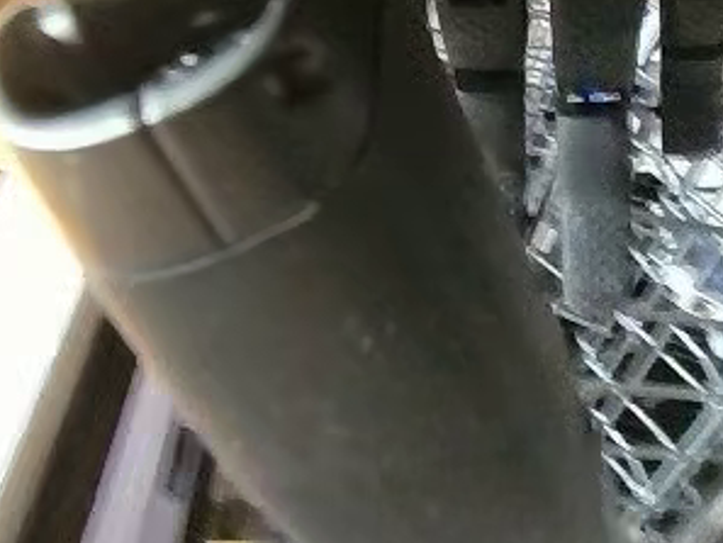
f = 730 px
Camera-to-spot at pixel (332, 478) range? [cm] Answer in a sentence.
From the lens, the spot at pixel (332, 478) is about 7.4 cm away.
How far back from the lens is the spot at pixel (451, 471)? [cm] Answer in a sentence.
The camera sees the spot at pixel (451, 471) at a depth of 7.5 cm.
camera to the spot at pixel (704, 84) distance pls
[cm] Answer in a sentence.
In this image, the depth of the spot at pixel (704, 84) is roughly 12.3 cm.
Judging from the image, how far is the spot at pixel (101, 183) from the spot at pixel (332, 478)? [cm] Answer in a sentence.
Measured point to point, the spot at pixel (101, 183) and the spot at pixel (332, 478) are 3.5 cm apart.
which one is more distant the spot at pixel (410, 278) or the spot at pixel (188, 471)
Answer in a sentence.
Looking at the spot at pixel (410, 278) and the spot at pixel (188, 471), the one further back is the spot at pixel (188, 471).
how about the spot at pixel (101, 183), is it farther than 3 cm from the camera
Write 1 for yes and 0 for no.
1
